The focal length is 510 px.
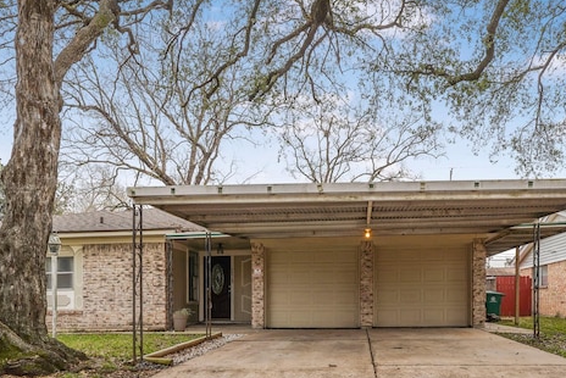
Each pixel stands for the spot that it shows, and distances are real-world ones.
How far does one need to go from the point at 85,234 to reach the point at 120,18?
5.54 meters

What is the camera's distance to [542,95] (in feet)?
36.3

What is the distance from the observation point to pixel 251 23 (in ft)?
35.7

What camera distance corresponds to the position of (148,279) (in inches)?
511

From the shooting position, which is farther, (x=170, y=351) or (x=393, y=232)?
(x=393, y=232)

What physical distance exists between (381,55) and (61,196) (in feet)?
55.4

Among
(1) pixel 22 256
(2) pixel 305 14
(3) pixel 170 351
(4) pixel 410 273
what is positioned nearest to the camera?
(1) pixel 22 256

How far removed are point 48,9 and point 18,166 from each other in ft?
7.92

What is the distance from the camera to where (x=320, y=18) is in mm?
10404

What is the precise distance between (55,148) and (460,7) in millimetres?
8351

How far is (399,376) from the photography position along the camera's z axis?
627cm

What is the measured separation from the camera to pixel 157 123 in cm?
2026

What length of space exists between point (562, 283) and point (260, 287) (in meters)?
11.7

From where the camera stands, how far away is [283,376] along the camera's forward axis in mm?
6395

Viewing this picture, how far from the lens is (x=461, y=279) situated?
12629mm

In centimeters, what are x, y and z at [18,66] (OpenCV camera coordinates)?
(-389, -180, 756)

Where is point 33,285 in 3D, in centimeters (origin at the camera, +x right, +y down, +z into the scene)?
(-356, 139, 723)

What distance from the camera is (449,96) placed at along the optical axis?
36.0ft

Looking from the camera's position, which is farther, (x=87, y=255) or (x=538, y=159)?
(x=87, y=255)

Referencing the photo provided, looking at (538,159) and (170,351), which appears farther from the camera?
(538,159)

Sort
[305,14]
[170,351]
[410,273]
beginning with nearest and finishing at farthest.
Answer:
[170,351]
[305,14]
[410,273]

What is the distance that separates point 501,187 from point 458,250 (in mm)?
6274

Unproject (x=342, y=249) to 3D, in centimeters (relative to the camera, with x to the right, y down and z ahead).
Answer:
(151, 155, 1297)
